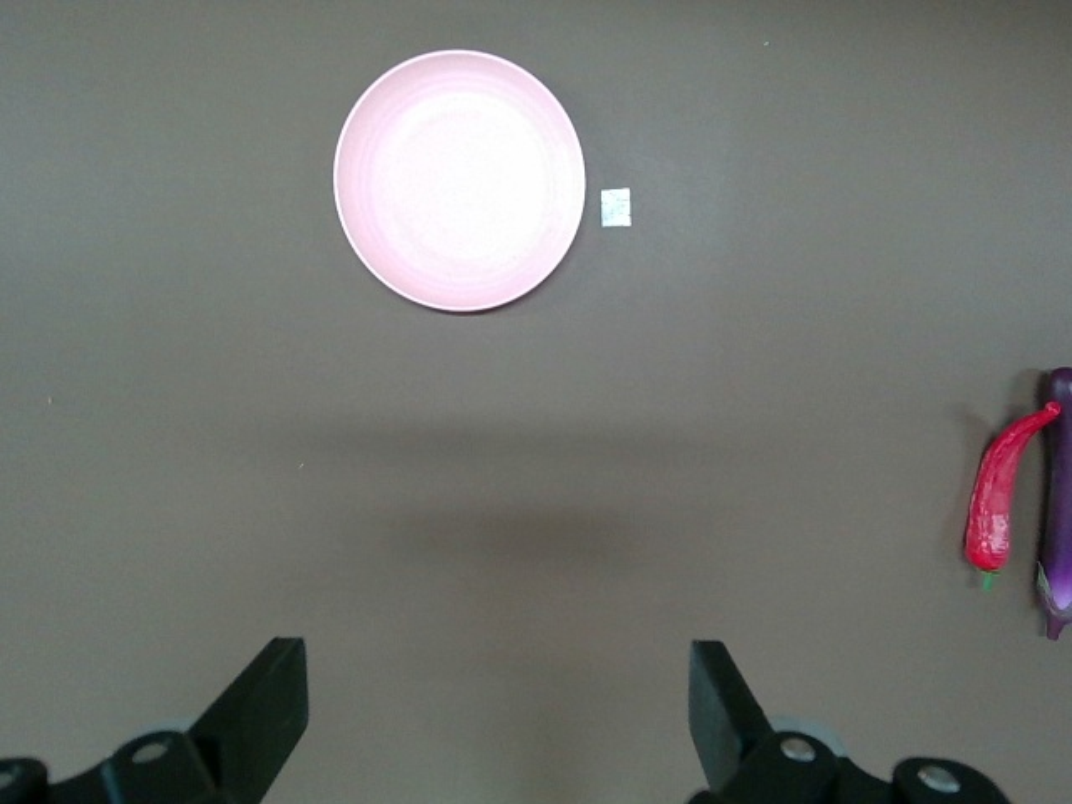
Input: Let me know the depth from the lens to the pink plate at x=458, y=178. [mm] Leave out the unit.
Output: 526
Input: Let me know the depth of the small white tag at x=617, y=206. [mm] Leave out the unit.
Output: 537
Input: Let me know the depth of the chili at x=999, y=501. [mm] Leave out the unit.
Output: 562
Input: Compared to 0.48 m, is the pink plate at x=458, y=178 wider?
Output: nope
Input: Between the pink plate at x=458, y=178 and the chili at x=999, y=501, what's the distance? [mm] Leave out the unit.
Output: 540
